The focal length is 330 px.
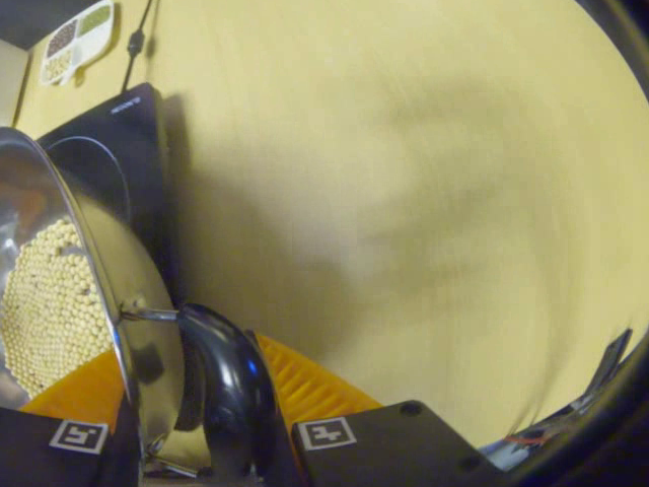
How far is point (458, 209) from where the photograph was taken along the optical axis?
0.837 feet

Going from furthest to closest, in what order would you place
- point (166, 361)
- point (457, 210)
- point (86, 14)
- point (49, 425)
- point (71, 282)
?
point (86, 14)
point (457, 210)
point (71, 282)
point (166, 361)
point (49, 425)

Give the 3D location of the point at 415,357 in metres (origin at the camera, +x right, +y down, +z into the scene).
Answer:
(0.085, 0.107, 0.255)

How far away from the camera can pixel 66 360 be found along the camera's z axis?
17.9cm

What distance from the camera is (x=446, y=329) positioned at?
0.253m

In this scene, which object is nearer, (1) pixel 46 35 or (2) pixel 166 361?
(2) pixel 166 361

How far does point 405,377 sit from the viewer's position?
25.5 centimetres

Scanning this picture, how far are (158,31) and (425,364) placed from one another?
516 mm

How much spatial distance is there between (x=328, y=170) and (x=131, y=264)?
0.192 metres

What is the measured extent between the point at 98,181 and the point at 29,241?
0.310 ft

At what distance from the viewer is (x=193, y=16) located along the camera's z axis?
292 mm

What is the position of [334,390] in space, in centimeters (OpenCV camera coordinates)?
(0.8, 5.6, 10.3)

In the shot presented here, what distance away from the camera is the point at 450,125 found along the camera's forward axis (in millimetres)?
256

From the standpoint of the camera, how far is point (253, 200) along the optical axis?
0.906 feet

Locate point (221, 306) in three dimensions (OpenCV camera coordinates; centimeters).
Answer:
(-8.8, 6.6, 27.6)

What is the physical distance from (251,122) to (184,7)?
0.802 ft

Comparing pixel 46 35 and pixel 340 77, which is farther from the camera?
pixel 46 35

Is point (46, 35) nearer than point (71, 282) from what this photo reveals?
No

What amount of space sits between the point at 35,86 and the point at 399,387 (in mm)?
696

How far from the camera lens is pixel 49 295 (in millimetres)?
178

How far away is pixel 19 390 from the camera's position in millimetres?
169

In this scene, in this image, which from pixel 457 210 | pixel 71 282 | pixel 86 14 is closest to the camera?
pixel 71 282

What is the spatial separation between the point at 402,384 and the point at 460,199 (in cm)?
17.4
